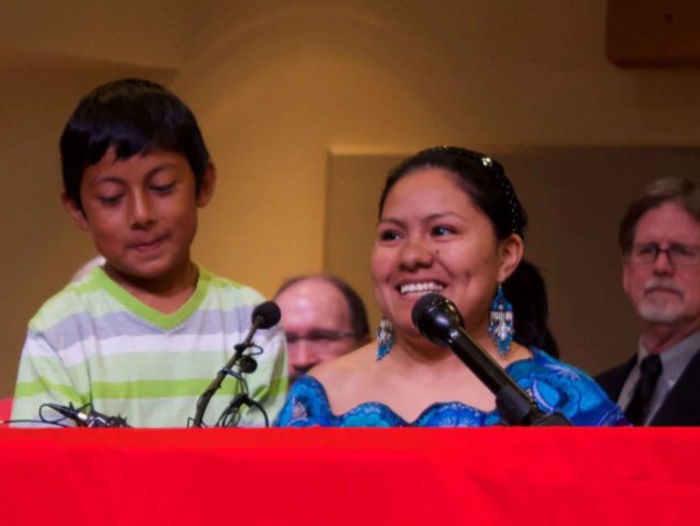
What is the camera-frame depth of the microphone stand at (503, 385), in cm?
275.0
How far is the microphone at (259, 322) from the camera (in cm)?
302.1
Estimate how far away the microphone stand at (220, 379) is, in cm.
295.0
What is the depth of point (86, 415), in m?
2.932
